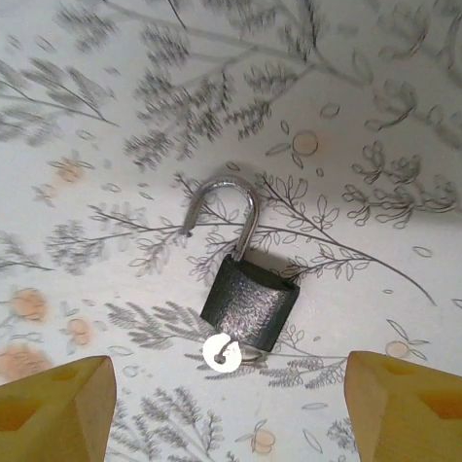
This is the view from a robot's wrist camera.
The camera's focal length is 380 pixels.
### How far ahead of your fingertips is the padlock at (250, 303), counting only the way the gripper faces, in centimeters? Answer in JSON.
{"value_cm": 4.9}

